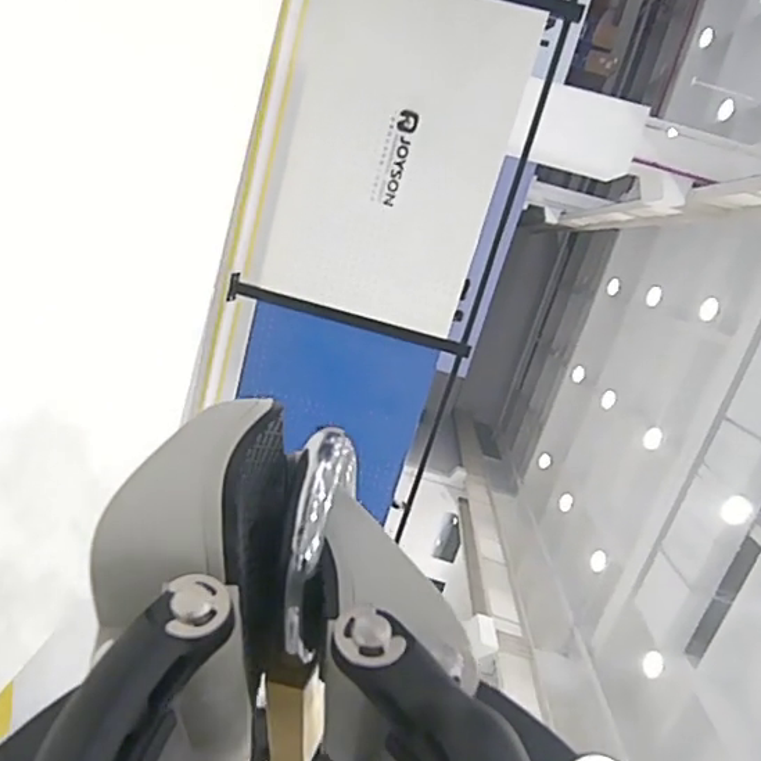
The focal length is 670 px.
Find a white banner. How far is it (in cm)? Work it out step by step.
Position in the image: (412, 76)
Endpoints: (286, 122), (497, 175)
Size in pixels = sqrt((497 - 286)^2 + (175 - 122)^2) = 218 px
Physical size: about 103.8 cm
Distance from the camera = focal length * physical size / size in pixels = 670 * 103.8 / 218 = 319.0 cm
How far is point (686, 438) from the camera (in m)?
5.225
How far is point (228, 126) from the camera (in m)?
0.524
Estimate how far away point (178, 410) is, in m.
0.672
